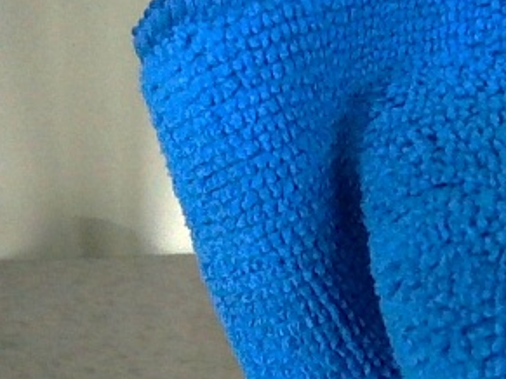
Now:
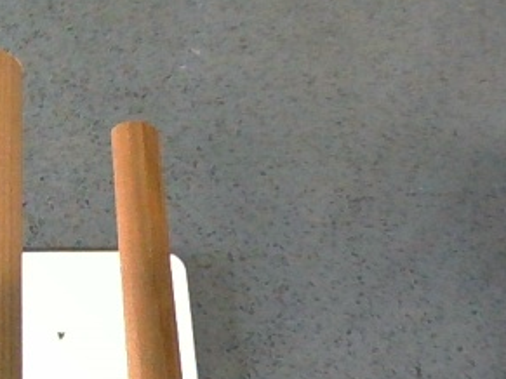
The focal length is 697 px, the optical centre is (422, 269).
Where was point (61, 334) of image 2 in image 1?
out of view
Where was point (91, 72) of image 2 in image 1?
out of view
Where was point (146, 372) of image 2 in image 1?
out of view
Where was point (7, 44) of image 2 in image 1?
out of view
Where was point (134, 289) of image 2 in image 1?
out of view
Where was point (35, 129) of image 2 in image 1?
out of view
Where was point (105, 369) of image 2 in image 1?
out of view
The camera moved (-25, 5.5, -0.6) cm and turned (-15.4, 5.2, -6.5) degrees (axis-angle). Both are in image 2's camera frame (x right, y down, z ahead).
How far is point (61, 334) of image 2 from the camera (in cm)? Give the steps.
Same point in image 1: out of view, so can't triangulate
Depth ≈ 28.7 cm
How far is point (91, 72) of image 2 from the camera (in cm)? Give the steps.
Same point in image 1: out of view, so can't triangulate
Depth ≈ 35.2 cm
